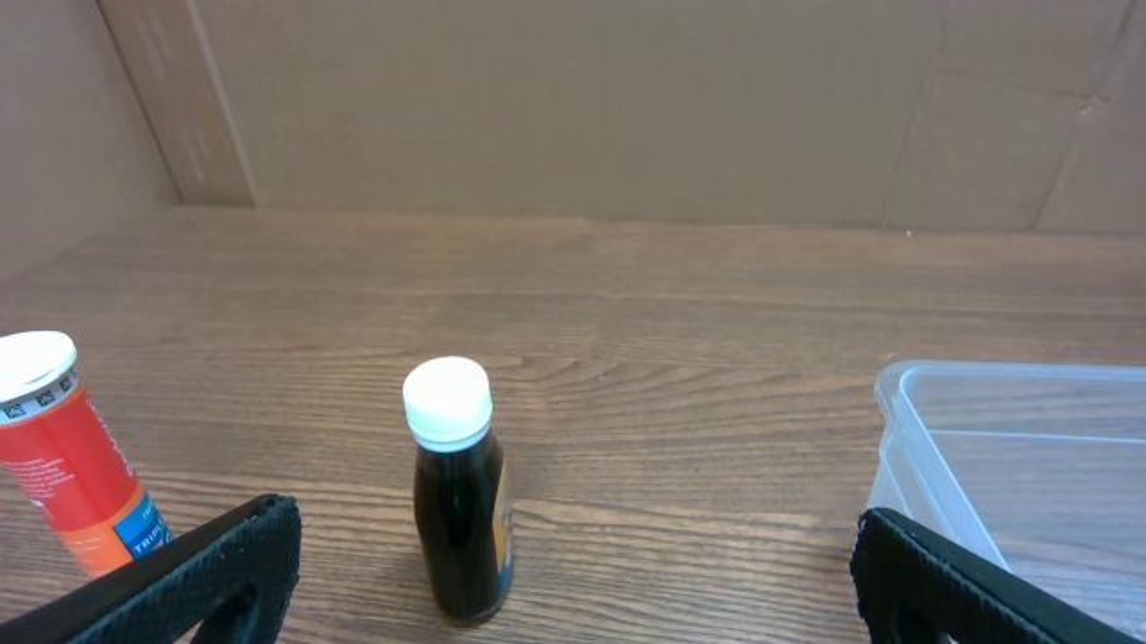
Could you figure out which of the container at (1012, 448) and the white cap at (448, 399) is farther away? Answer: The container
How much jaw opening does the white cap at (448, 399) require? Report lengths in cm. Answer: 2.8 cm
